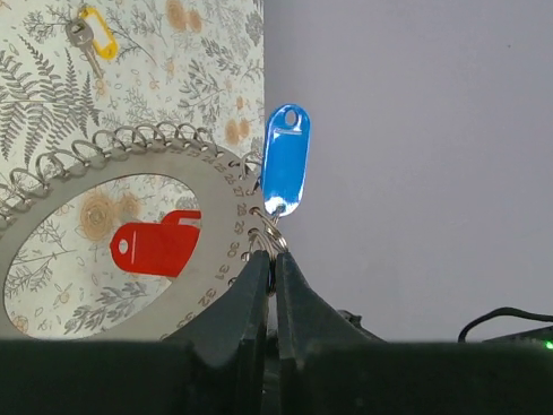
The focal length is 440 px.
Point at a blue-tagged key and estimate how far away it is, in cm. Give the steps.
Position in the image: (290, 123)
Endpoints: (279, 215), (290, 104)
Size in pixels = sqrt((290 - 279)^2 + (215 - 104)^2) = 112 px
Physical size ≈ 4.7 cm
Distance = focal length * physical size / size in pixels = 440 * 4.7 / 112 = 18.5 cm
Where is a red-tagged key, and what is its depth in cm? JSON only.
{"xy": [156, 245], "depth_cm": 20.2}
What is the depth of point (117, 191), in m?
0.432
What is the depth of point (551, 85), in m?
0.652
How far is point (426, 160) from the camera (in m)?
0.724
